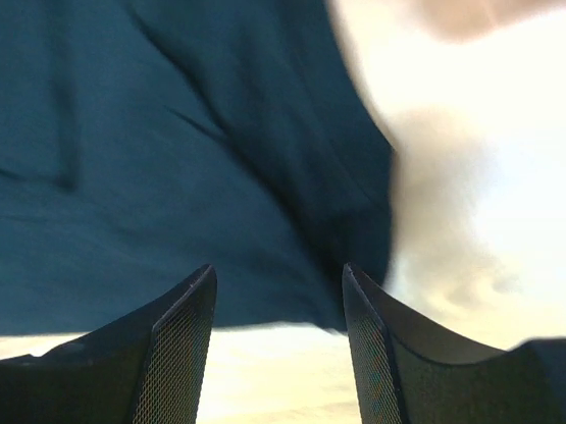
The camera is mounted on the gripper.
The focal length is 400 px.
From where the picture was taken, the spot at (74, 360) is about 0.07 m away.
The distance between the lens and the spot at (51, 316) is 0.28 m.
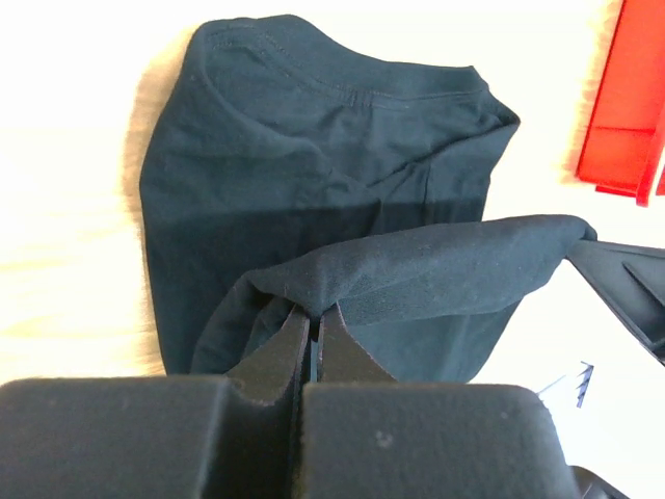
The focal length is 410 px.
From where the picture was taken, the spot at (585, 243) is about 0.27 m away.
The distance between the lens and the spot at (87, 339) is 0.18 m.
